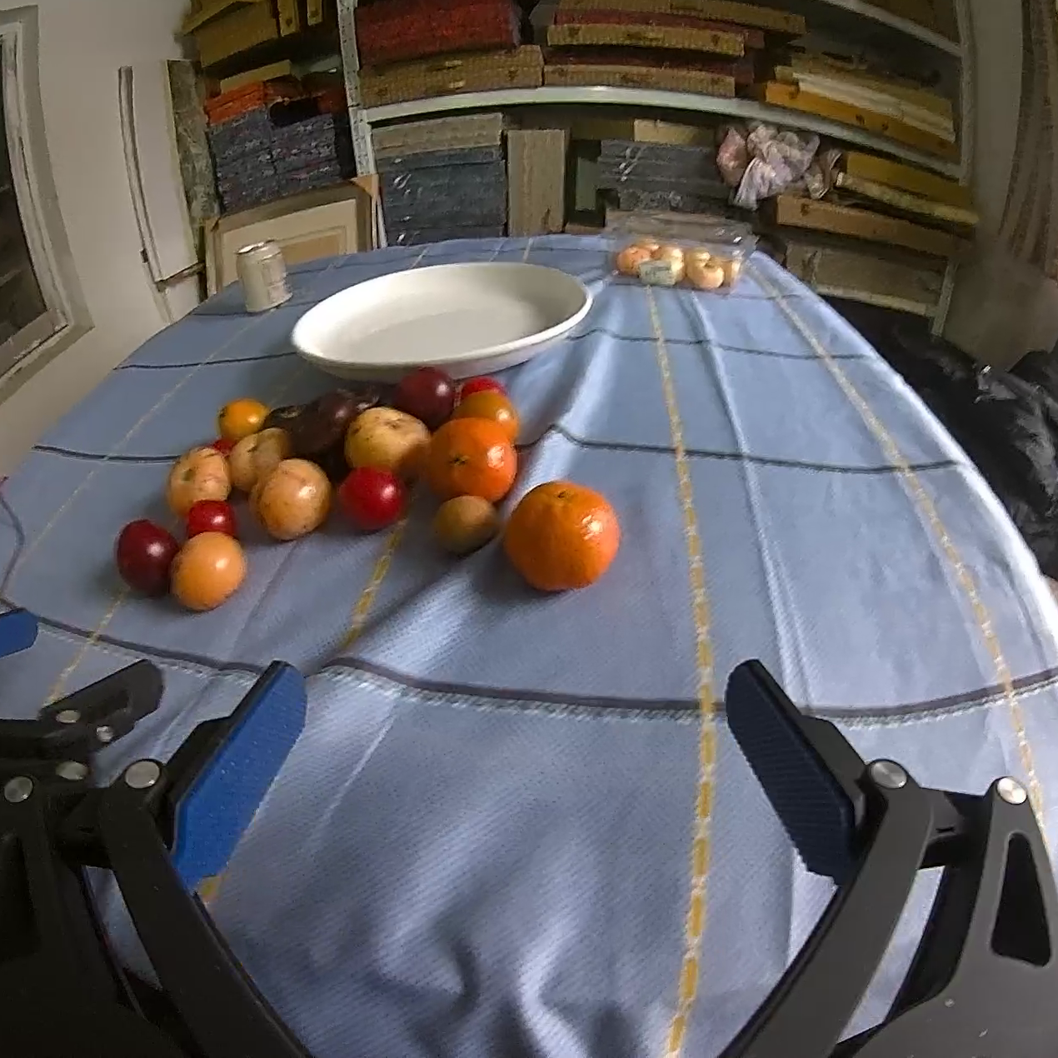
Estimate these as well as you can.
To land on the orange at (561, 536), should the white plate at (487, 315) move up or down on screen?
Down.
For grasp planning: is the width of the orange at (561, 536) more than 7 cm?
No.
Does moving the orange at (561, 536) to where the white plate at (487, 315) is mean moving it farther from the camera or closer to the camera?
Farther.
